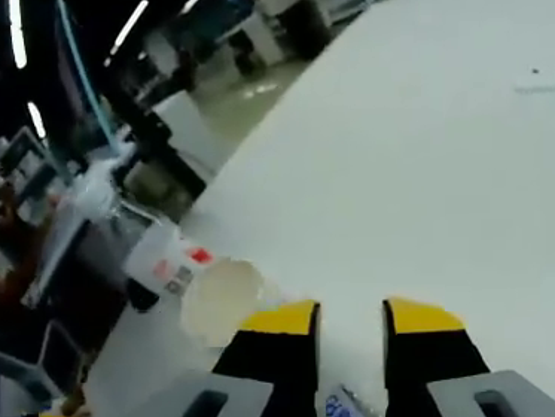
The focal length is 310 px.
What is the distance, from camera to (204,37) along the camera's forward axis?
156.42 inches

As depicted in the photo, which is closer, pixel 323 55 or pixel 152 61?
pixel 323 55

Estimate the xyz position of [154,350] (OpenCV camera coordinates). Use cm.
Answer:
(-15.2, 17.0, 32.9)

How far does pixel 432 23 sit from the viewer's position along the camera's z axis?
465 mm

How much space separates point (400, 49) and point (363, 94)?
13.6cm

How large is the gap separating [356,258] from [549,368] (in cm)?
17.0

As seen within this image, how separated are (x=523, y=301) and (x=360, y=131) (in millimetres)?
276

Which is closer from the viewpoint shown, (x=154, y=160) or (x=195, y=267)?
(x=195, y=267)

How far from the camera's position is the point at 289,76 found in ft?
10.316

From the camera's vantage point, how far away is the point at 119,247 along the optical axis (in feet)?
0.676

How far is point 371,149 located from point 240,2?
420.4cm

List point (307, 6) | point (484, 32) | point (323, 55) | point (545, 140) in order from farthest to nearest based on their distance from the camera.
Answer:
point (307, 6) > point (323, 55) > point (484, 32) > point (545, 140)

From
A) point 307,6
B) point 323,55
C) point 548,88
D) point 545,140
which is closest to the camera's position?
point 545,140

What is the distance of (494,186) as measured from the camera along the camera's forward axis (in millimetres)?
202

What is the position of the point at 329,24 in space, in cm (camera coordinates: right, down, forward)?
(42.7, -167.8, 251.8)

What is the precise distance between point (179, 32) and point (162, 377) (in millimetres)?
4783

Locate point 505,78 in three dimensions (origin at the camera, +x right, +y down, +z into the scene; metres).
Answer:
(0.250, -0.140, 0.261)

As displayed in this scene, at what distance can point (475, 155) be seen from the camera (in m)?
0.232

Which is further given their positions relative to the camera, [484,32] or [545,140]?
[484,32]

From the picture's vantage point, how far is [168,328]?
339 mm

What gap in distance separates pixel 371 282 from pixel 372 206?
0.078m

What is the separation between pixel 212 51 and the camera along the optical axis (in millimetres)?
4007

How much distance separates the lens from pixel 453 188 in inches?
9.02
